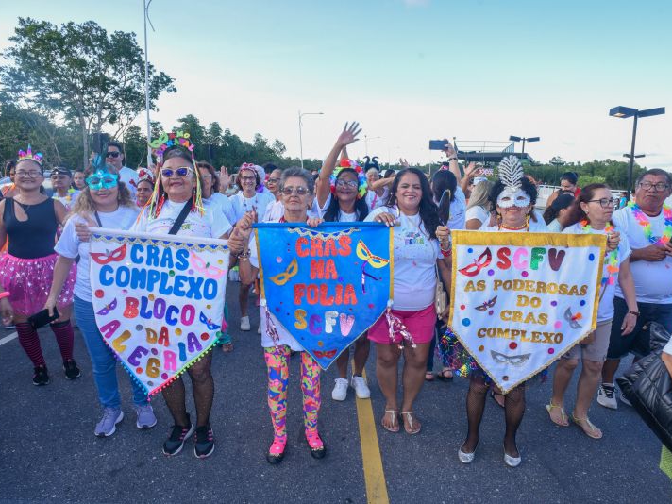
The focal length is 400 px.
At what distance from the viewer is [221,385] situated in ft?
13.2

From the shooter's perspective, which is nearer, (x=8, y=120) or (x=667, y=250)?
(x=667, y=250)

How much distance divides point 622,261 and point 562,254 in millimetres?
813

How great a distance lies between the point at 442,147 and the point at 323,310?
3.22 m

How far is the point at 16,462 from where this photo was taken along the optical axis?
2.86 meters

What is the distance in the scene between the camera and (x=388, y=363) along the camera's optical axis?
3308 millimetres

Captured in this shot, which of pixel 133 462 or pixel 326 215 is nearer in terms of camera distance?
pixel 133 462

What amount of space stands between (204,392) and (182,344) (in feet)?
1.35

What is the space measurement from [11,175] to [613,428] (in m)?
7.07

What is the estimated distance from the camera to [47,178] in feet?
27.6

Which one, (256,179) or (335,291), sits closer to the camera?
(335,291)

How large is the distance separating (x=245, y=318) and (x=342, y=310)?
2983mm

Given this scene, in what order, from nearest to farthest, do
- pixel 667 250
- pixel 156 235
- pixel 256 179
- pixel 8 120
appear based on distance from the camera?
pixel 156 235
pixel 667 250
pixel 256 179
pixel 8 120

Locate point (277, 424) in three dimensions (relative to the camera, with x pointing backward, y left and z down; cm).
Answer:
(-296, 44, 127)

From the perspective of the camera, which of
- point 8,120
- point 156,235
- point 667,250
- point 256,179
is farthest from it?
point 8,120

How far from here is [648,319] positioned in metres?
3.71

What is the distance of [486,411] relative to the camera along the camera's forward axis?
367 centimetres

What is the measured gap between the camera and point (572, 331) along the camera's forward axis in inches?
114

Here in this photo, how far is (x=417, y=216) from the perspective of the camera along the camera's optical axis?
10.7 ft

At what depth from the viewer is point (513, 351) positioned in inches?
114

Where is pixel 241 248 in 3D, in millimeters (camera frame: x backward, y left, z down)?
(-2718, 645, -22)

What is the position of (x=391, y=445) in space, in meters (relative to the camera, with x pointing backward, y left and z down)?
(-3.12, -0.43, 1.51)

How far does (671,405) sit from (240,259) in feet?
8.10
